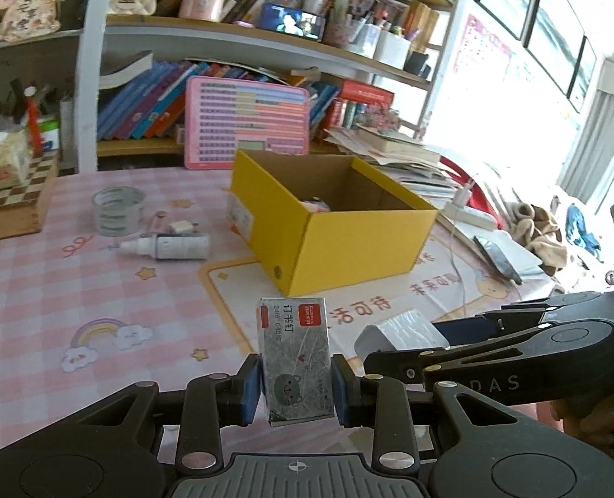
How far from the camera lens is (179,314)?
341 millimetres

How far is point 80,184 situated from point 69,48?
0.450m

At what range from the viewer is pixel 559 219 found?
6.550 feet

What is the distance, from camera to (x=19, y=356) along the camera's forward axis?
22.6 centimetres

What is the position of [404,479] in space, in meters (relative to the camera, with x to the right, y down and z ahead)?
(0.019, 0.043, 0.050)

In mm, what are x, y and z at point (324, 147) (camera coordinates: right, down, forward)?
(50, -291, 932)

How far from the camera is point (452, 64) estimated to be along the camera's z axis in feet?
4.208

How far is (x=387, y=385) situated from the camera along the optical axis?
91mm

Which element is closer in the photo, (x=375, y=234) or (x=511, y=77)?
(x=375, y=234)

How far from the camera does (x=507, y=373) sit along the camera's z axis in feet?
0.333

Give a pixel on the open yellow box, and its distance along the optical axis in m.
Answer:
(334, 226), 0.377 m

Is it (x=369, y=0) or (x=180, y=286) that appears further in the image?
(x=369, y=0)

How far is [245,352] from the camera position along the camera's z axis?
0.321 metres

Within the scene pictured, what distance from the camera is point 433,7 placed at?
0.817 m

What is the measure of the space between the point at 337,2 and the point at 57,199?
31.02 inches

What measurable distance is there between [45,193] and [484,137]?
1966mm

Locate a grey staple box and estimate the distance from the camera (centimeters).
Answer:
(296, 357), 13.1 centimeters

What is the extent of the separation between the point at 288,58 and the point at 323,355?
98.2 cm

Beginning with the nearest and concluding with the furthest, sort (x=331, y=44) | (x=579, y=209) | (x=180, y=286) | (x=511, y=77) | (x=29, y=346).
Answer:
1. (x=29, y=346)
2. (x=180, y=286)
3. (x=331, y=44)
4. (x=511, y=77)
5. (x=579, y=209)
